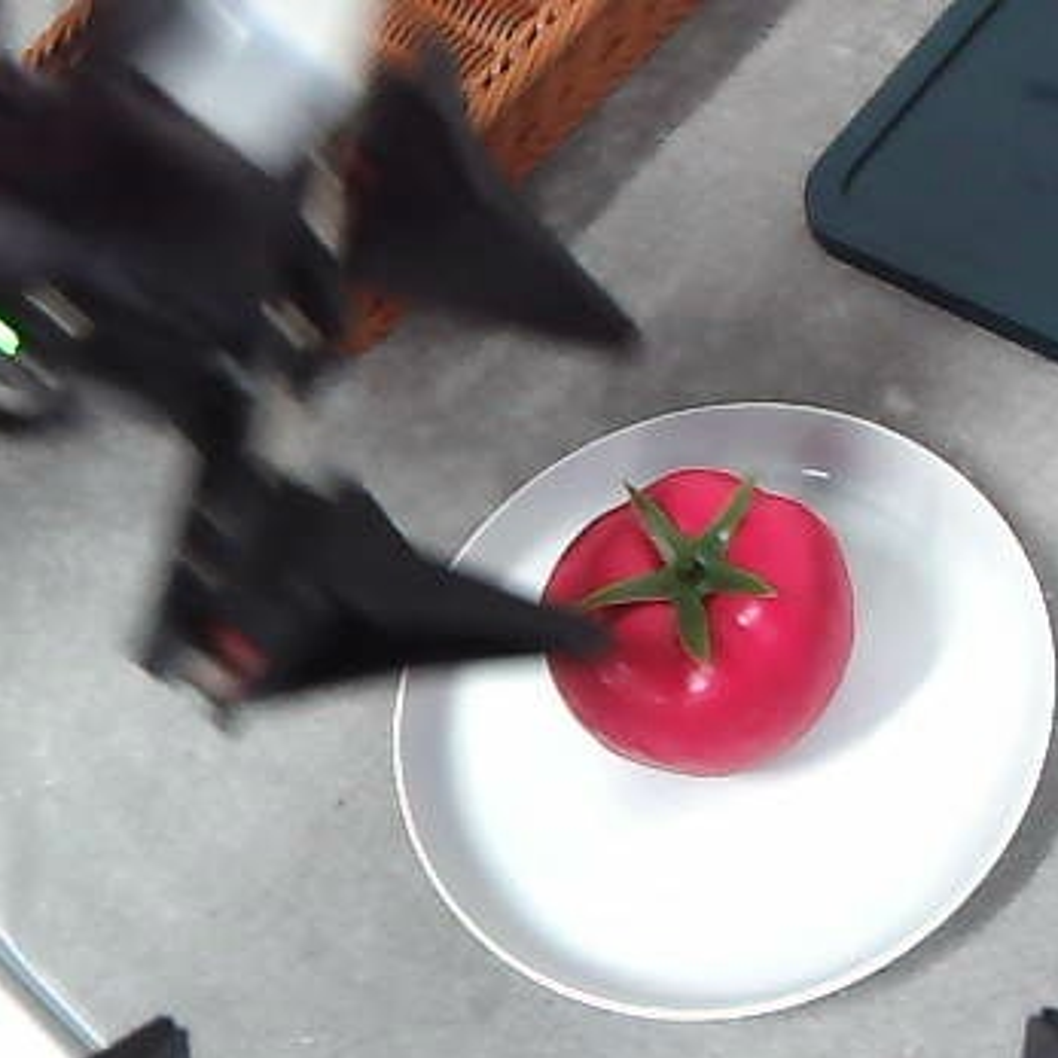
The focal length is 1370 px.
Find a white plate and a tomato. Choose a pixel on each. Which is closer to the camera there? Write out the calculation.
White plate: pixel (654, 891), depth ≈ 37.7 cm
Tomato: pixel (714, 580), depth ≈ 33.6 cm
Compare the depths: 33.6 < 37.7
Closer to the camera: tomato
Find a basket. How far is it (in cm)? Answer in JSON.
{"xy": [538, 62], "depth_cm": 43.2}
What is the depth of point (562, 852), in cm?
38.9
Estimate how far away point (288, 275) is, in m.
0.253
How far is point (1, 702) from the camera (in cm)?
47.5
